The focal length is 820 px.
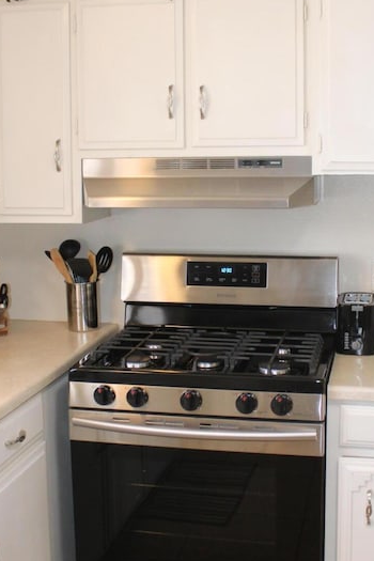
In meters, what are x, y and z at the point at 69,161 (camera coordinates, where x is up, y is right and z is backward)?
(0.43, -0.42, -2.96)

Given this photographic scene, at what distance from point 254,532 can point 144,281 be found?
3.57ft

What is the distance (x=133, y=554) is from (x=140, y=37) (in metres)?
1.74

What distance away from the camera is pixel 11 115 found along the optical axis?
2976 mm

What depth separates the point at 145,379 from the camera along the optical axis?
2607 millimetres

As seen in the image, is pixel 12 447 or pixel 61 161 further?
pixel 61 161

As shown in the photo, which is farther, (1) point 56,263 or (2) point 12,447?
(1) point 56,263

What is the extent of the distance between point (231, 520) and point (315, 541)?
0.27 meters

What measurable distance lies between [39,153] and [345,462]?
152 cm

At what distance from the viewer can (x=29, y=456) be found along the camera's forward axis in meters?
2.57

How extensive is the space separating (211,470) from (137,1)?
1.60m

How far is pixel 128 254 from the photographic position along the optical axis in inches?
128

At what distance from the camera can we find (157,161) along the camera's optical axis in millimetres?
2875

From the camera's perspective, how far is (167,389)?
260 centimetres

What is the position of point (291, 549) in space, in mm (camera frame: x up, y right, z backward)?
(-839, 326, -2596)

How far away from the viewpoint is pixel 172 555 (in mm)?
2686

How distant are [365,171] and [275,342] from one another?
2.28 ft

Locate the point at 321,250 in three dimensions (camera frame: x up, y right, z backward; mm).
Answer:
(116, 515, -3131)

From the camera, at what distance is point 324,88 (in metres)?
2.70

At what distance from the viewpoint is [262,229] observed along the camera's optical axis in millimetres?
3175
